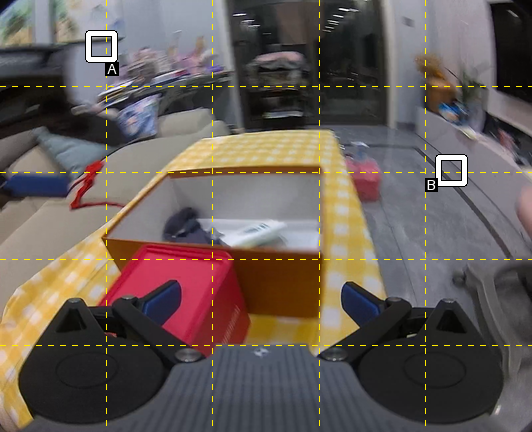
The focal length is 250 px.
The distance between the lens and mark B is 1.38 metres.
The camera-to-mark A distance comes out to 1.22 metres.
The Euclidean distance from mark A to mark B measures 2.75 metres.
